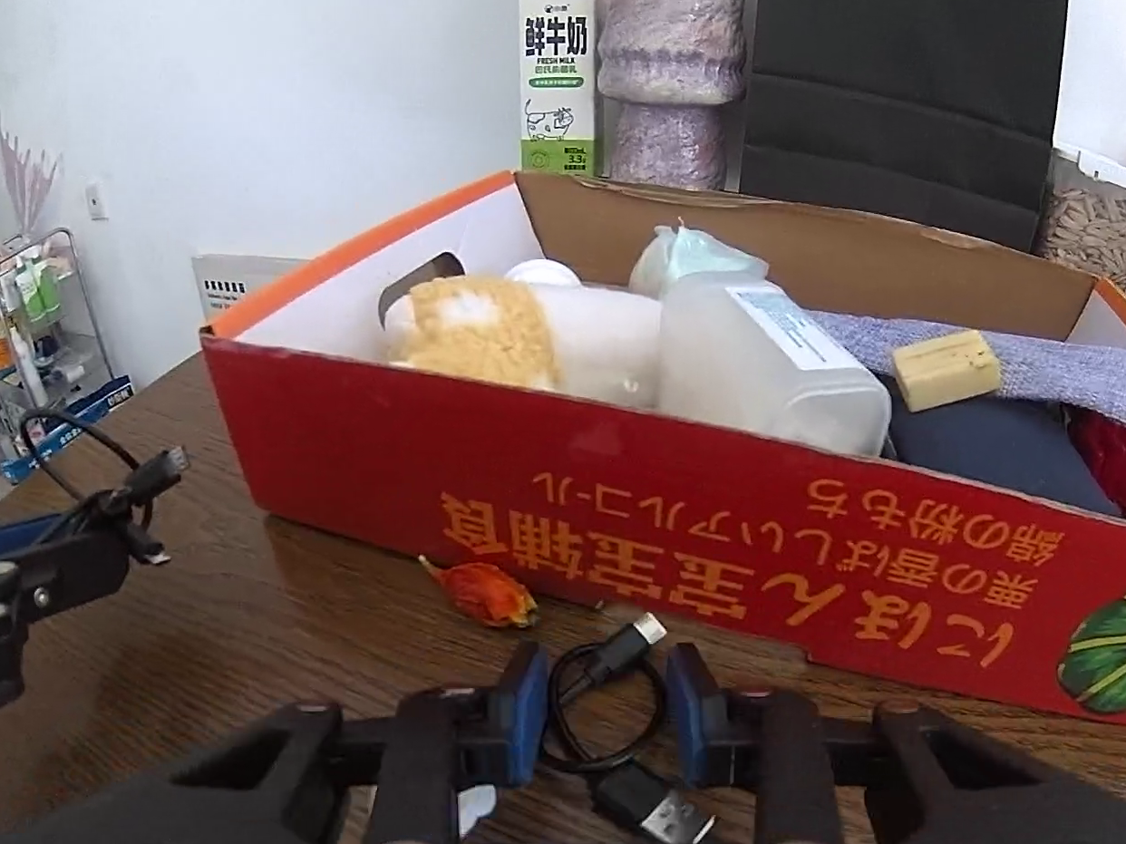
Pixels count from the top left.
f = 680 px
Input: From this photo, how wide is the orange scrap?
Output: 16mm, roughly.
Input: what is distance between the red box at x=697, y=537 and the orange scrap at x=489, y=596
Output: I get 62mm.
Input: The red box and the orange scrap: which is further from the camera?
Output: The orange scrap is further away.
